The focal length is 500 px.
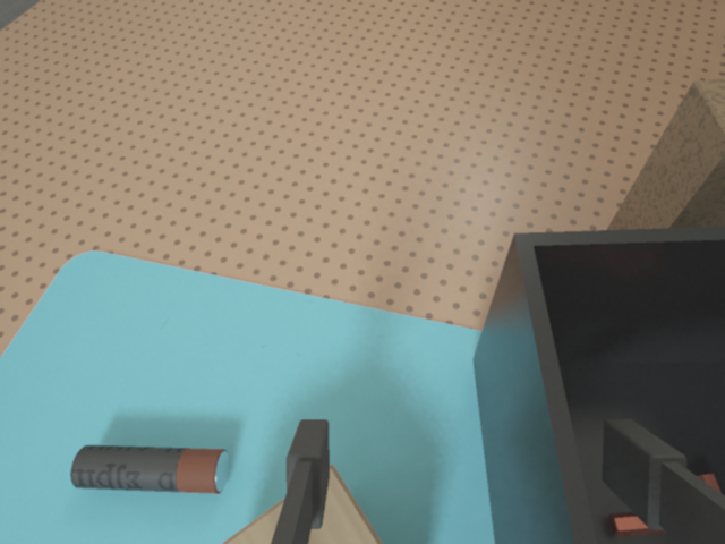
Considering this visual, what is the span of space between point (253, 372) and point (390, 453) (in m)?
0.062

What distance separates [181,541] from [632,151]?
0.258 meters

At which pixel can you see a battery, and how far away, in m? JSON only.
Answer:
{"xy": [151, 468], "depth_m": 0.166}

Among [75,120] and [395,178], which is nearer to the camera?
[395,178]

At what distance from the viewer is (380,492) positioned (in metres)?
0.171

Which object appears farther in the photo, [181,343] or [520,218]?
[520,218]

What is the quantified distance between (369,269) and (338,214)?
0.035m

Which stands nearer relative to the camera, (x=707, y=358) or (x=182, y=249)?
(x=707, y=358)

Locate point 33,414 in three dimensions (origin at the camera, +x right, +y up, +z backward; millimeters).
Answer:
(-127, -55, -193)

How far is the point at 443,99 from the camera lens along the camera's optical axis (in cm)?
27.7

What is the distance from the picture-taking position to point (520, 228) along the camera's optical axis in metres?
0.227

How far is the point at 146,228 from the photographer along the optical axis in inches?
9.47

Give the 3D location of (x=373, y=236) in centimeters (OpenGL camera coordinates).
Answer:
(0.5, 1.6, -23.0)

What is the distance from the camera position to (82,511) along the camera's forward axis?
0.174 m

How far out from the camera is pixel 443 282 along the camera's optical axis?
0.215 meters

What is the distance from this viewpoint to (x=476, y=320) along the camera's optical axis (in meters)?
0.204

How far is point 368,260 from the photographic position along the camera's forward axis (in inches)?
8.78

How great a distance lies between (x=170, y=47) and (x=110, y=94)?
52 millimetres
